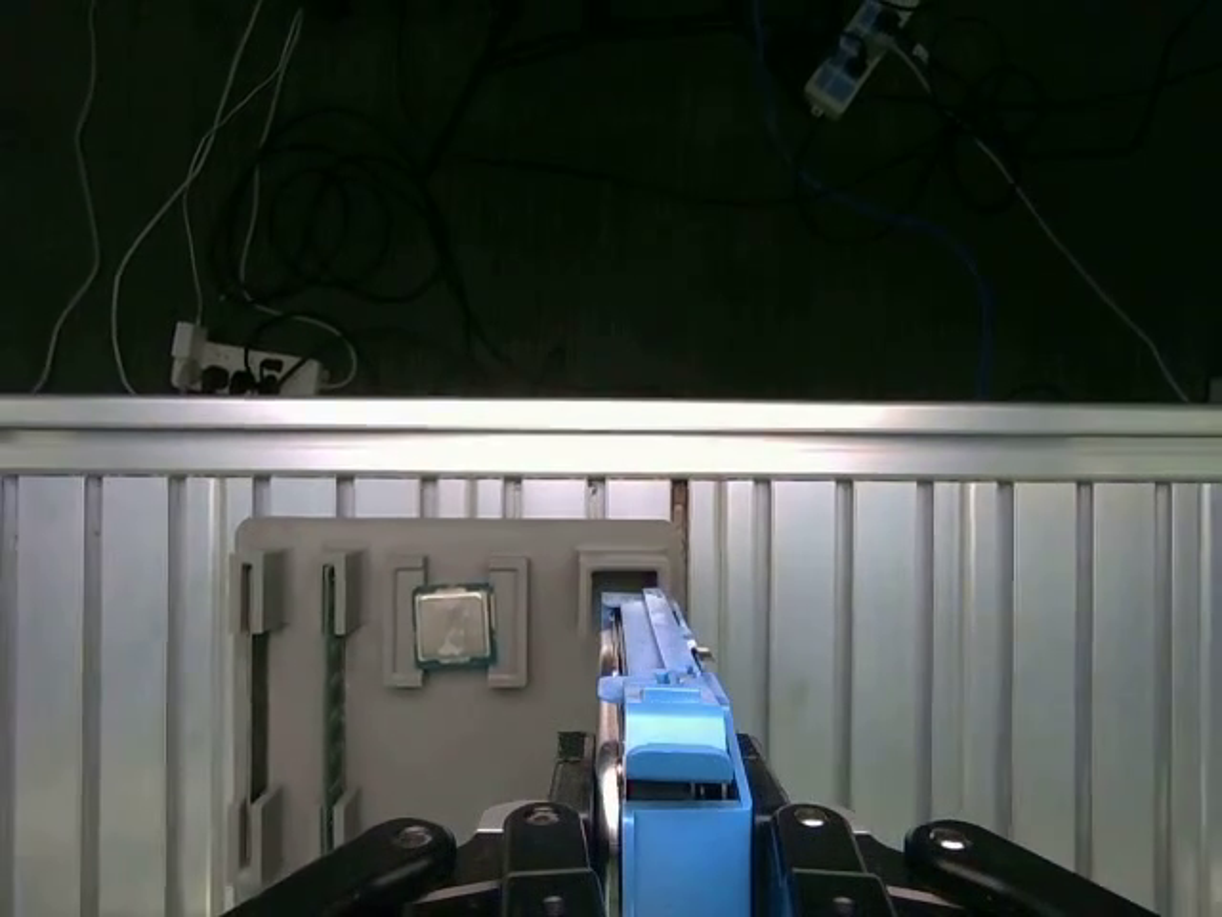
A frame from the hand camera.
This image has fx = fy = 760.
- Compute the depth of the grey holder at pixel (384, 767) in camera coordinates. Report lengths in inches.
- 13.8 in
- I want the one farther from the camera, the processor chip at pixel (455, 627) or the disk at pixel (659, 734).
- The processor chip
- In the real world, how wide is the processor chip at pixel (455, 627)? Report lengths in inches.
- 1.4 in
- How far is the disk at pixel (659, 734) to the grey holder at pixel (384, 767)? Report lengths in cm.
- 26.6 cm
